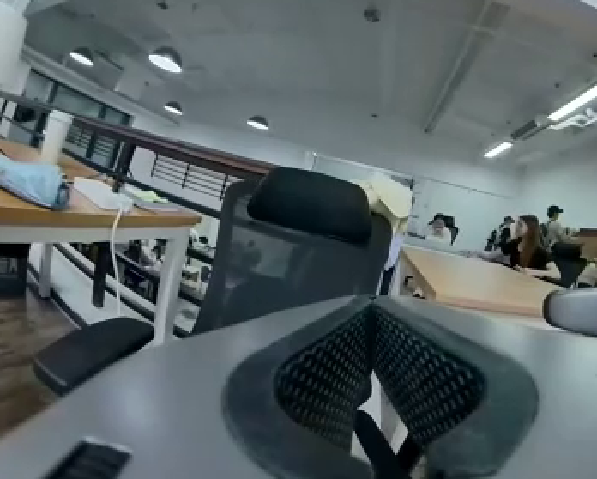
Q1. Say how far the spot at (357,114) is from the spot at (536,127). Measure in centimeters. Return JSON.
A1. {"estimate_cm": 361.0}

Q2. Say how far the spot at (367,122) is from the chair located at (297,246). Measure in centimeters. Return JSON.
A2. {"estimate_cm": 518.0}

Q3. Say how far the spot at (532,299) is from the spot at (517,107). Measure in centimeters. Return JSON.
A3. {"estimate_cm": 449.1}

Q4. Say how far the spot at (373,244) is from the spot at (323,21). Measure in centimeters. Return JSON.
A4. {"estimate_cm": 380.0}

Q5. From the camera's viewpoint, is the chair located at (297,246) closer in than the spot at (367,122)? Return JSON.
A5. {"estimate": true}

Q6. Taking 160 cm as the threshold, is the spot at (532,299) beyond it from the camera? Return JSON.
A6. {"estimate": false}

